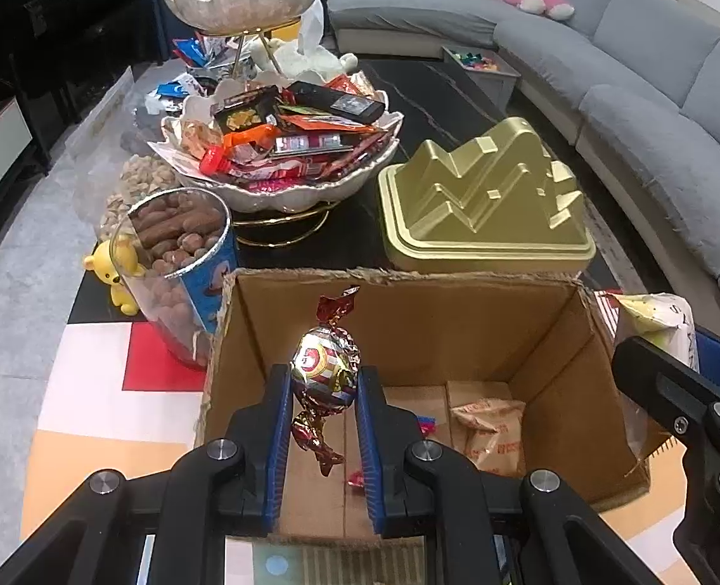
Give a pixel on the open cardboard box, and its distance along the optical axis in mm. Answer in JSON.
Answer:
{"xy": [390, 303], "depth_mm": 237}

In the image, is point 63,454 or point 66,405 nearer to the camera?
point 63,454

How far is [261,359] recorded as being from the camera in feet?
0.940

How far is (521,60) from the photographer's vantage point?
4.181 ft

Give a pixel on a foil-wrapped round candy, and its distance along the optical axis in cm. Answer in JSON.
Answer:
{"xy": [324, 361], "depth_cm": 11.3}

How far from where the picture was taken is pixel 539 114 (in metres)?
1.452

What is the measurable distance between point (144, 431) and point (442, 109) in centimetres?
70.3

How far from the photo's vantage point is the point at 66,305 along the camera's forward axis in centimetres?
83.1

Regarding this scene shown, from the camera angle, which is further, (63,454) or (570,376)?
(63,454)

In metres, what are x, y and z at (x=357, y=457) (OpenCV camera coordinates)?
(0.000, 0.131, 0.290)

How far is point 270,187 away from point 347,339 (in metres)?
0.285

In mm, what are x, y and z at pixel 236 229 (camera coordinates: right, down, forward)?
(-148, -76, 447)

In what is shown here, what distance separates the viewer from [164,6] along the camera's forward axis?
5.316 ft

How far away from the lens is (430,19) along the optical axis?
1388 millimetres

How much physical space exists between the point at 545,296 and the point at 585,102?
112.0 cm

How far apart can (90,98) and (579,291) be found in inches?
93.73

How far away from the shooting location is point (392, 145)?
1.248 ft

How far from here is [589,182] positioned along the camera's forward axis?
1.204 meters

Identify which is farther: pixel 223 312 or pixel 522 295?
pixel 522 295
